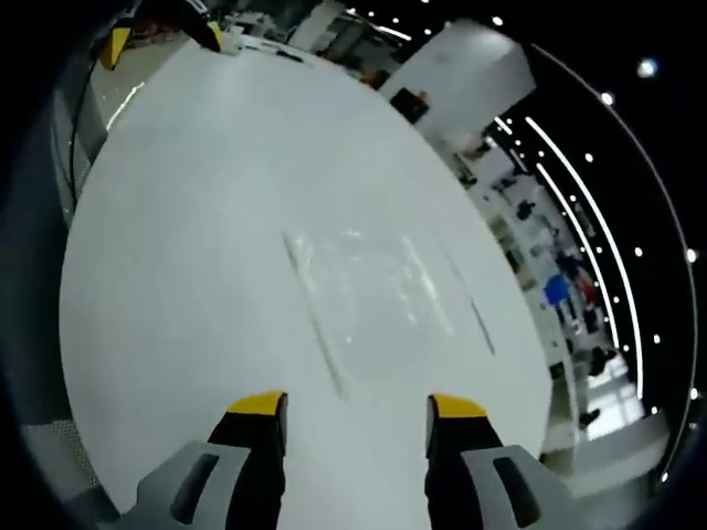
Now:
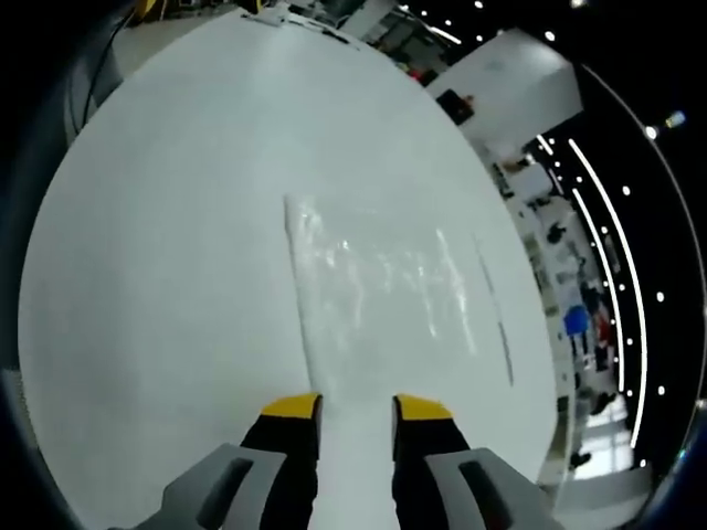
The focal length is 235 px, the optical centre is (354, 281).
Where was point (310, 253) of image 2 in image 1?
[297, 271]
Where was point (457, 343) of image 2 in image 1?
[434, 327]
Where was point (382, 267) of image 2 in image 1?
[357, 273]
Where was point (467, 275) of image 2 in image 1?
[435, 267]
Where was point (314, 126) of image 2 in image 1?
[280, 155]
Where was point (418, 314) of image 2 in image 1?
[393, 307]
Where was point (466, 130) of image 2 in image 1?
[422, 127]
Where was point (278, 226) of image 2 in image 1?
[268, 253]
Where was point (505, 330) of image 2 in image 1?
[480, 310]
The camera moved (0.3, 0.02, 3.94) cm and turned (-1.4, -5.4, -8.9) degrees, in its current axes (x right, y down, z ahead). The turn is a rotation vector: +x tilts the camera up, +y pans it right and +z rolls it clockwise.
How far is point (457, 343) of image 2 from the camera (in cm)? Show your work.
Same point in image 1: (434, 327)
Lens distortion: too large to triangulate
Depth by eye ≈ 24.8 cm
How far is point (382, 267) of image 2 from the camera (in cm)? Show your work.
Same point in image 1: (357, 273)
Lens distortion: small
With the camera's turn undone = (357, 273) rotated by (1.4, 5.4, 8.9) degrees = (381, 269)
Shift in y = 269 − 267 = 2 px, too small to triangulate
Depth by eye ≈ 21.4 cm
